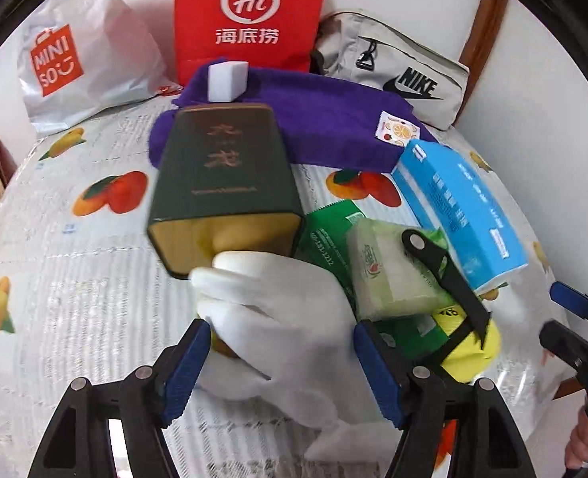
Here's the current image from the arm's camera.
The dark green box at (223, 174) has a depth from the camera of 11.8 cm.
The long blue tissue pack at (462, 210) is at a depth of 16.6 cm.
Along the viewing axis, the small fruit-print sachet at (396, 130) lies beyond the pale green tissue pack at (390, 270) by 18.5 cm.
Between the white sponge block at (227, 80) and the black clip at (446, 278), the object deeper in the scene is the white sponge block.
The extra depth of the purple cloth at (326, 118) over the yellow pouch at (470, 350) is 18.7 cm.
